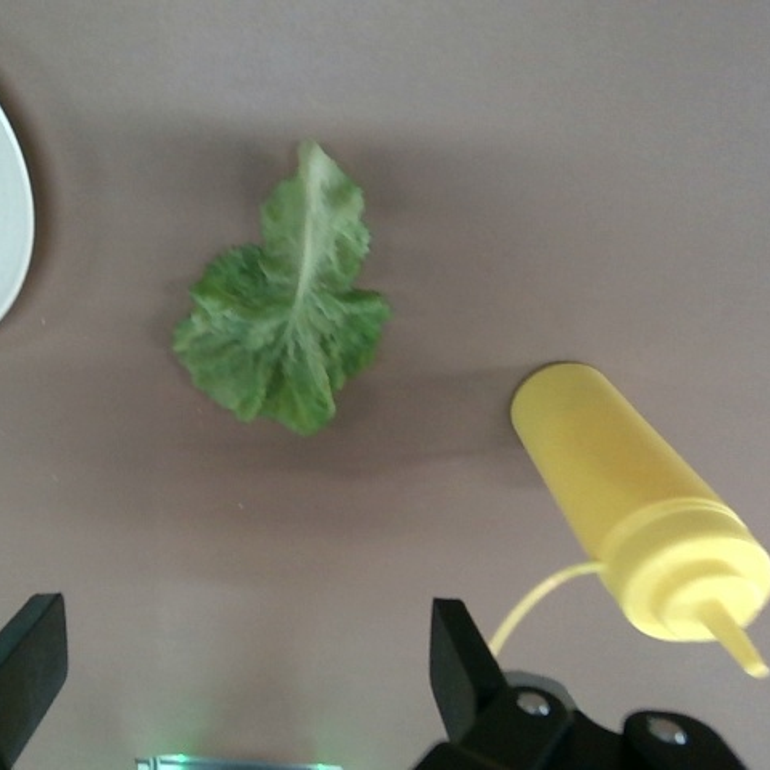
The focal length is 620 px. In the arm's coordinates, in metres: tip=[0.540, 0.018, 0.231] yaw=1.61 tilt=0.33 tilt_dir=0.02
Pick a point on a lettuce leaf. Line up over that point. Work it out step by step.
Lettuce leaf: pixel (286, 307)
Going straight down, the gripper lands at: (274, 325)
Error right in the image ≈ 0.006 m
Error up in the image ≈ 0.011 m
Image right, in the arm's axes = (cos(yaw), sin(yaw)) = (cos(1.61), sin(1.61)) = (-0.039, 0.999)
Image up, in the arm's axes = (-sin(yaw), cos(yaw)) = (-0.999, -0.039)
Move = error right * image right + error up * image up = 0.006 * (-0.039, 0.999) + 0.011 * (-0.999, -0.039) = (-0.011, 0.006) m
New position = tip + move = (0.540, 0.018) + (-0.011, 0.006) = (0.529, 0.024) m
Distance to move = sqrt((-0.011)^2 + 0.006^2) = 0.013 m
Lined up already (within 0.02 m)? 0.013 < 0.02, so yes
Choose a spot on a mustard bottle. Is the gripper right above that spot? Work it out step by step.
Mustard bottle: pixel (637, 498)
Going straight down, the gripper lands at: (274, 325)
Error right in the image ≈ 0.165 m
Error up in the image ≈ -0.043 m
Image right, in the arm's axes = (cos(yaw), sin(yaw)) = (cos(1.61), sin(1.61)) = (-0.039, 0.999)
Image up, in the arm's axes = (-sin(yaw), cos(yaw)) = (-0.999, -0.039)
Move = error right * image right + error up * image up = 0.165 * (-0.039, 0.999) + (-0.043) * (-0.999, -0.039) = (0.037, 0.167) m
New position = tip + move = (0.540, 0.018) + (0.037, 0.167) = (0.577, 0.185) m
Distance to move = sqrt(0.037^2 + 0.167^2) = 0.171 m
Lined up (within 0.02 m)? 0.171 >= 0.02, so no
